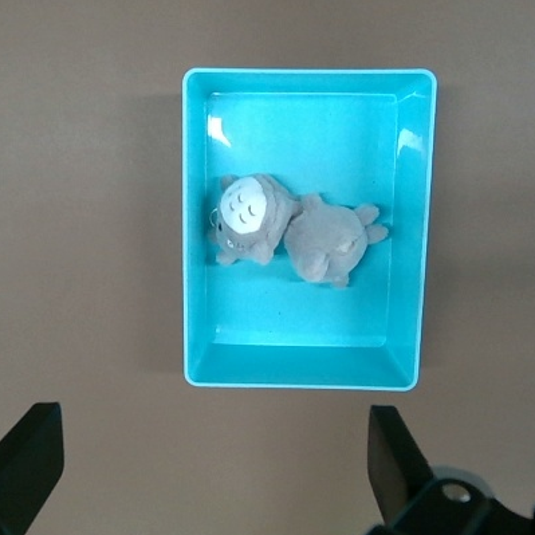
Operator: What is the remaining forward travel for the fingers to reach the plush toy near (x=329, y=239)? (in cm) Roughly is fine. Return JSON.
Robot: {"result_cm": 38}
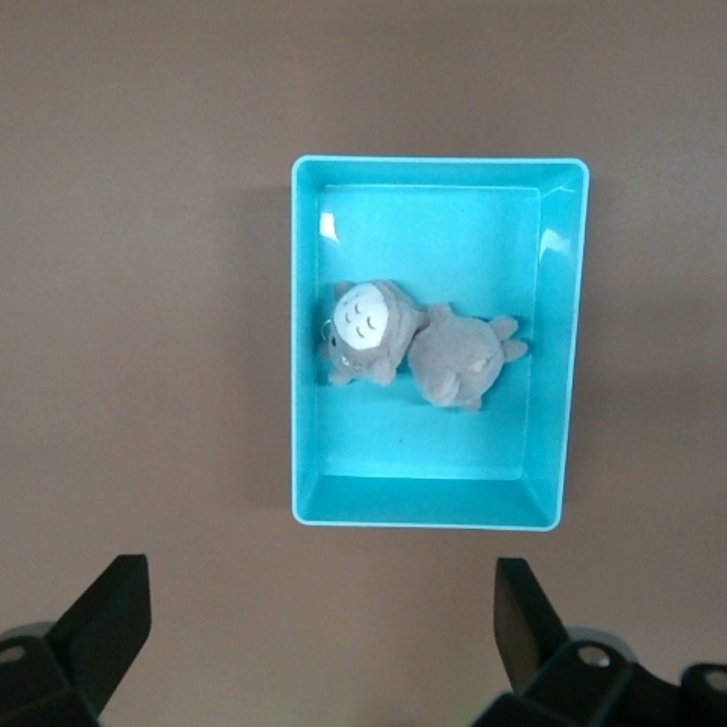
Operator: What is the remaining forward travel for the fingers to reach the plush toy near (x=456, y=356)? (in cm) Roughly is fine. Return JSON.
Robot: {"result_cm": 37}
